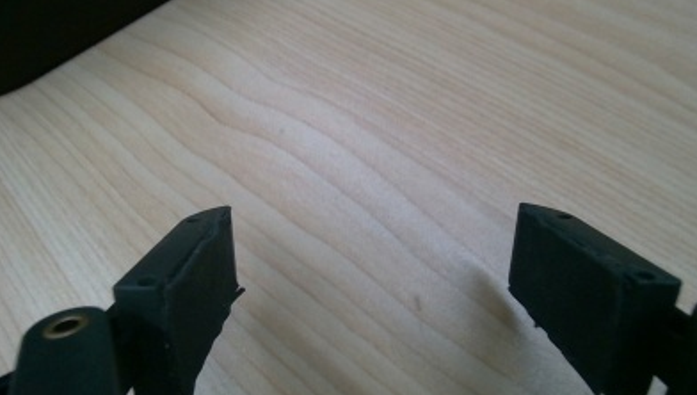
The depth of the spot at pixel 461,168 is 0.13m.
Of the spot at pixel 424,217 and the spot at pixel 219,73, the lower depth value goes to the spot at pixel 424,217.
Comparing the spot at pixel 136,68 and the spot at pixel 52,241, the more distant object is the spot at pixel 136,68.
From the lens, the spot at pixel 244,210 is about 0.12m away.
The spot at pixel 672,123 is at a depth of 0.14m.
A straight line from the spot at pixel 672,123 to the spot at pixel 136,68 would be 0.21m long.
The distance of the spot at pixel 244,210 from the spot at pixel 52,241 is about 0.06m.
